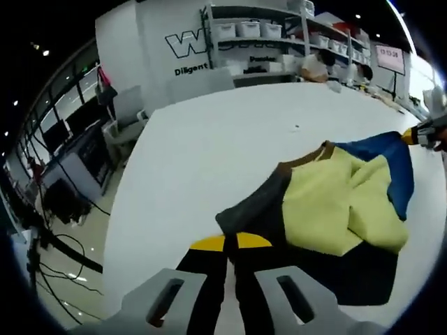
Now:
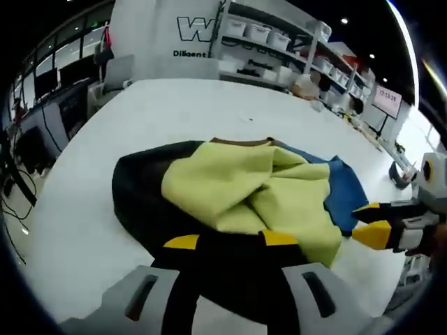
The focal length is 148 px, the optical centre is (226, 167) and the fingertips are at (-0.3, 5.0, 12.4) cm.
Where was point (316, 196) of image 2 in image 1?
[382, 192]
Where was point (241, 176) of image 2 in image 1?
[336, 200]
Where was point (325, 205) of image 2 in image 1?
[389, 196]
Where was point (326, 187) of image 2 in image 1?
[387, 177]
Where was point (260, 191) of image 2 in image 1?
[350, 208]
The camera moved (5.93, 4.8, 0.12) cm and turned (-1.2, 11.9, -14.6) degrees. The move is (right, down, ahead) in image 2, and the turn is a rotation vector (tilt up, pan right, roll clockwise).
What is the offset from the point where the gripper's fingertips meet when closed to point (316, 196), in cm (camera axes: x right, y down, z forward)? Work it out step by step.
Match in image 1: (382, 192)
Lens distortion: too large to triangulate
Depth ≈ 17.3 cm
Right of the camera ≈ 12.2 cm
Down from the camera ≈ 4.0 cm
Offset = (right, down, depth) − fingertips = (12.2, 4.0, 17.3) − (-0.3, 5.0, 12.4) = (12.5, -1.0, 4.9) cm
Would closing now pinch that exact spot? no
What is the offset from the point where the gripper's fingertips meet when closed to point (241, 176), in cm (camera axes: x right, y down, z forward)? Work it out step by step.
Match in image 1: (336, 200)
Lens distortion: too large to triangulate
Depth ≈ 15.1 cm
Right of the camera = (x − centre x) × depth ÷ focal length = (241 − 226) × 15.1 ÷ 148 = 1.5 cm
Down from the camera = (y − centre y) × depth ÷ focal length = (176 − 167) × 15.1 ÷ 148 = 0.9 cm
Offset = (right, down, depth) − fingertips = (1.5, 0.9, 15.1) − (-0.3, 5.0, 12.4) = (1.8, -4.1, 2.7) cm
Would closing now pinch that exact spot? no
